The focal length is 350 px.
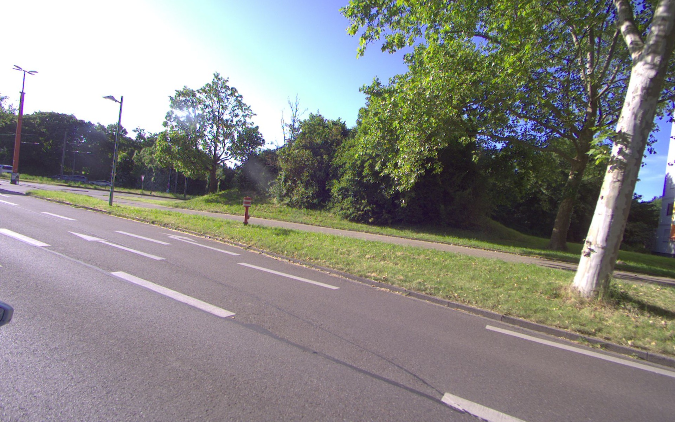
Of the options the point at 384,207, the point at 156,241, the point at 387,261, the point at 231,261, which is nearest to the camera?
the point at 231,261

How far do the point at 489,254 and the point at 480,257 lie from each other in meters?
2.19

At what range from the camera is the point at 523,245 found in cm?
1772

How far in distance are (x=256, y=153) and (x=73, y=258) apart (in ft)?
86.0

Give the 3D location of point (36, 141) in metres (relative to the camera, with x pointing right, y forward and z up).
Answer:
(-60.75, 69.53, 15.18)

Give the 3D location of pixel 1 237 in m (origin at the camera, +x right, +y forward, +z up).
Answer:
(-8.23, 8.46, -0.40)

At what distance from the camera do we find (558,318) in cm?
622

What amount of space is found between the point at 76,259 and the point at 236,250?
455 cm

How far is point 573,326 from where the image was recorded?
5.96 m

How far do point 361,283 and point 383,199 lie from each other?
1200cm

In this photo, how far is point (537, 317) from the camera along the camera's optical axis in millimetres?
6277

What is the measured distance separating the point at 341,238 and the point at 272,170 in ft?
56.8

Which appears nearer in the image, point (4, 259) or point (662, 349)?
point (662, 349)

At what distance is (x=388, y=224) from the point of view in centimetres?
1957

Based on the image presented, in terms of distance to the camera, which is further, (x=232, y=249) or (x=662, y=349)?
(x=232, y=249)

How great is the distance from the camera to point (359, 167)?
68.3 ft

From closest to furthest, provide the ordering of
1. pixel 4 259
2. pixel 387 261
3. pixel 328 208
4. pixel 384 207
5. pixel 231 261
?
pixel 4 259
pixel 231 261
pixel 387 261
pixel 384 207
pixel 328 208

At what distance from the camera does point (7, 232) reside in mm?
9244

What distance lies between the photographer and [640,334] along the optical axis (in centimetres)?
573

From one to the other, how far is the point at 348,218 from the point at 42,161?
80378 millimetres

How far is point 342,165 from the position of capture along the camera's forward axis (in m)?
22.7

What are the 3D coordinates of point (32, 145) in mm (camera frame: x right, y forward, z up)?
(-60855, 68954, 14363)

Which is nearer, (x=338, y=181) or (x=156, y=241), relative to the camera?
(x=156, y=241)
